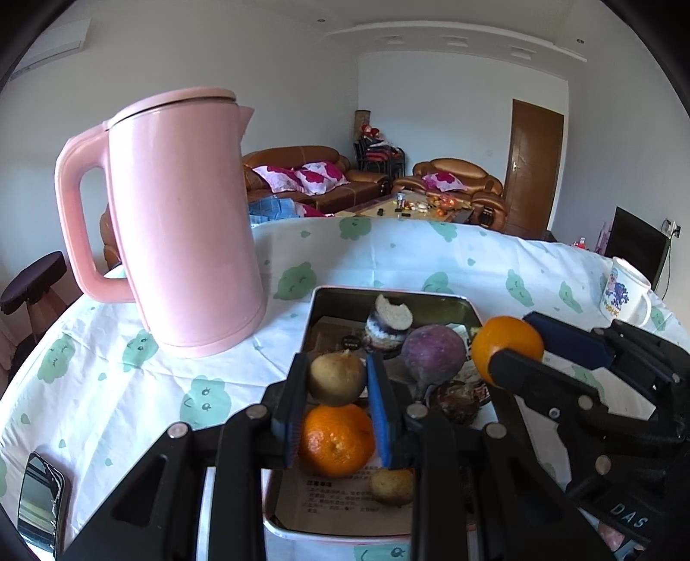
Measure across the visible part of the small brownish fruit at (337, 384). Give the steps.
Physical span: about 2.4 cm
Opposite edges: (337, 351), (337, 406)
Apparent span = 406 - 351 = 55 px
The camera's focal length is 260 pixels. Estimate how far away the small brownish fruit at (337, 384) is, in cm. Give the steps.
Distance = focal length * physical span / apparent span = 260 * 2.4 / 55 = 11.3 cm
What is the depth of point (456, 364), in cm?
17.5
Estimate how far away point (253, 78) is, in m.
2.041
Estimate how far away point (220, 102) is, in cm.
14.6
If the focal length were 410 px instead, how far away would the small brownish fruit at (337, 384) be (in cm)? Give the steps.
Distance = focal length * physical span / apparent span = 410 * 2.4 / 55 = 17.9 cm
